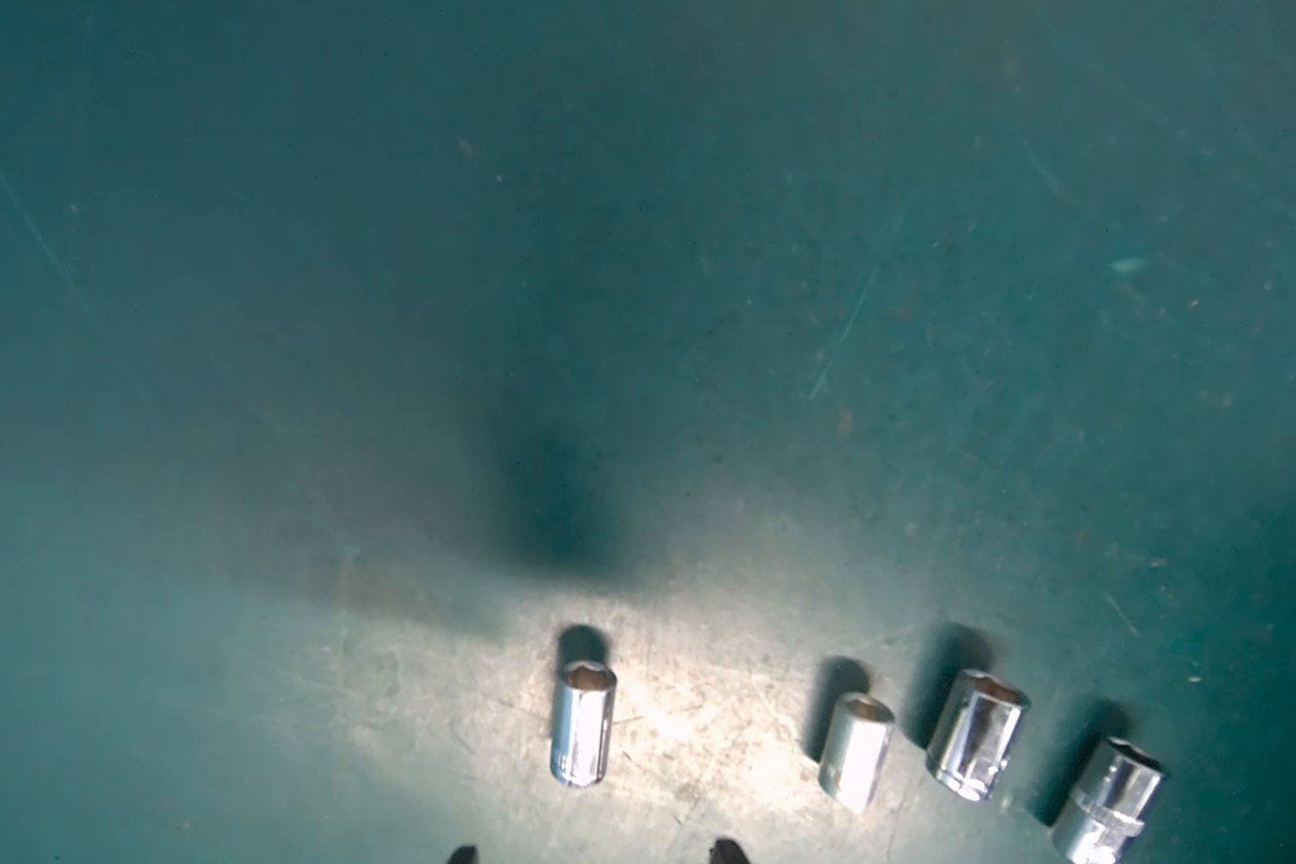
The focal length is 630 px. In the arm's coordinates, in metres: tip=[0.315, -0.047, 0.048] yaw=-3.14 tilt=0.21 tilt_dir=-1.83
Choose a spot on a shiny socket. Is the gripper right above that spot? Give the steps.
Shiny socket: at (584, 696)
Spot straight below the gripper: (592, 716)
Error right in the picture ≈ -0.002 m
Error up in the picture ≈ 0.005 m
Picture right, in the arm's axes = (cos(yaw), sin(yaw)) = (cos(-3.14), sin(-3.14)) = (-1.000, -0.002)
Picture up, in the arm's axes = (-sin(yaw), cos(yaw)) = (0.002, -1.000)
Move = error right · picture right + error up · picture up = -0.002 · (-1.000, -0.002) + 0.005 · (0.002, -1.000) = (0.002, -0.005) m
Goal = tip + move = (0.315, -0.047) + (0.002, -0.005) = (0.317, -0.052) m
Length of the move = √(0.002² + (-0.005)²) = 0.005 m
Lined up (within 0.02 m)? 0.005 < 0.02, so yes
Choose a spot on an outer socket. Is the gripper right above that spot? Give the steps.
Outer socket: at (973, 736)
Spot straight below the gripper: (592, 716)
Error right in the picture ≈ 0.075 m
Error up in the picture ≈ -0.006 m
Picture right, in the arm's axes = (cos(yaw), sin(yaw)) = (cos(-3.14), sin(-3.14)) = (-1.000, -0.002)
Picture up, in the arm's axes = (-sin(yaw), cos(yaw)) = (0.002, -1.000)
Move = error right · picture right + error up · picture up = 0.075 · (-1.000, -0.002) + (-0.006) · (0.002, -1.000) = (-0.075, 0.006) m
Goal = tip + move = (0.315, -0.047) + (-0.075, 0.006) = (0.240, -0.041) m
Length of the move = √((-0.075)² + 0.006²) = 0.075 m
Lined up (within 0.02 m)? 0.075 ≥ 0.02, so no
